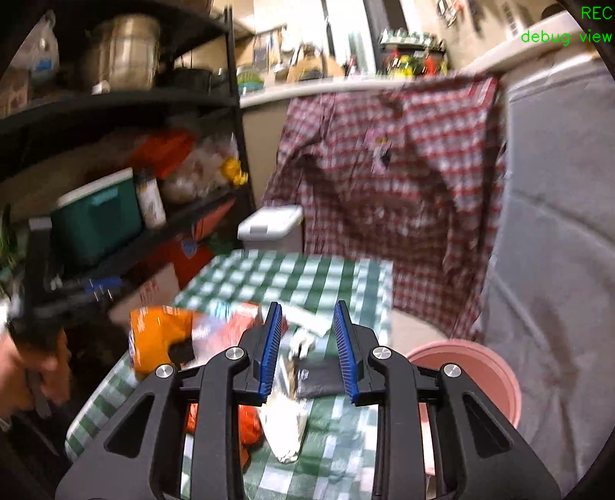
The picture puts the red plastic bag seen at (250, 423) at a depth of 20 centimeters.
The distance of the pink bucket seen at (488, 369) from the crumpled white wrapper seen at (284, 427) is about 36 centimeters.
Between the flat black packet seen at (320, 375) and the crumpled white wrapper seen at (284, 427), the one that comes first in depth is the crumpled white wrapper.
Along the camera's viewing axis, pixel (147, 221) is 51 centimeters out.
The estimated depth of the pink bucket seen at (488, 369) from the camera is 29 centimeters.
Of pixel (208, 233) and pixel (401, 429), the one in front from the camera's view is pixel (401, 429).
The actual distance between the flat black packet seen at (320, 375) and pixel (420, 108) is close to 64 centimeters.
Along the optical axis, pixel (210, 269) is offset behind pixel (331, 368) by 30 centimeters.
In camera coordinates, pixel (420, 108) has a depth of 48 centimeters.
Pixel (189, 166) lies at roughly 71 centimeters from the camera.
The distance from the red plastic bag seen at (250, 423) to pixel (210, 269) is 48 centimeters.
